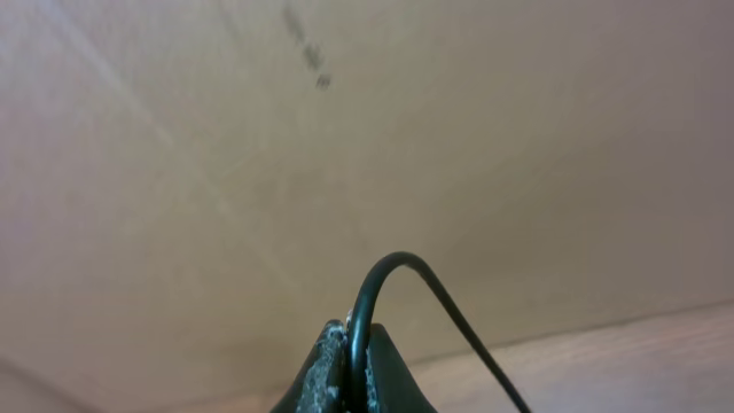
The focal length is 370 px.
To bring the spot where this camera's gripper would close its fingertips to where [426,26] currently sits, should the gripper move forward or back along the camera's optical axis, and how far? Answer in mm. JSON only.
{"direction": "forward", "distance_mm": 218}

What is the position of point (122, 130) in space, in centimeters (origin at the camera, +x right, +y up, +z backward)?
(-25.7, 8.0, -39.3)

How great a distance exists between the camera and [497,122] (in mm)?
367

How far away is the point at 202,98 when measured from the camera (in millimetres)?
365

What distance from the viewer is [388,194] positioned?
0.436 metres

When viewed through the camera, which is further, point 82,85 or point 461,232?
point 461,232

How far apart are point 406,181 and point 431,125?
75 mm

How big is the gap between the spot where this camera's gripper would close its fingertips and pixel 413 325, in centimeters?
53.5

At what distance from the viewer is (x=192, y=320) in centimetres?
61.7

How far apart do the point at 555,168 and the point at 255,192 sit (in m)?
0.339

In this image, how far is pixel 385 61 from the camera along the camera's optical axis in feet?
1.095

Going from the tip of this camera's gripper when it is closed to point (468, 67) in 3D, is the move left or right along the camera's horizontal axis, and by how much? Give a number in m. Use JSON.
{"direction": "right", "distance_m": 0.094}

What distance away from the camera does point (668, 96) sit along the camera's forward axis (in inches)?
13.42

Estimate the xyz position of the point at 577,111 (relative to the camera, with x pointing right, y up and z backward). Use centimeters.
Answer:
(20.5, 8.9, -35.5)

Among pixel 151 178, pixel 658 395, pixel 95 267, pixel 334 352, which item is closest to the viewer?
pixel 334 352

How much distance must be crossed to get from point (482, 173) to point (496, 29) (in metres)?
0.152

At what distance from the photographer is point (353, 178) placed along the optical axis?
0.423 metres

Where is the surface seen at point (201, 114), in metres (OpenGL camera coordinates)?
(-0.165, 0.092, -0.377)

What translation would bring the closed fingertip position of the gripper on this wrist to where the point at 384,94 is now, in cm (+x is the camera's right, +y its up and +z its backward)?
(2.0, 14.0, -26.0)

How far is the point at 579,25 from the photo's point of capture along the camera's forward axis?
0.306 meters

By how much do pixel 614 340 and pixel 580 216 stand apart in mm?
246

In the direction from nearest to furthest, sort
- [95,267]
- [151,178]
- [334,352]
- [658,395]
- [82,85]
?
[334,352], [82,85], [151,178], [658,395], [95,267]

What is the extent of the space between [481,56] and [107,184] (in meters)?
0.438

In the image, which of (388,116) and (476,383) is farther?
(476,383)

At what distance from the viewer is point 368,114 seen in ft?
1.208

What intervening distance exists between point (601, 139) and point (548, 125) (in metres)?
0.059
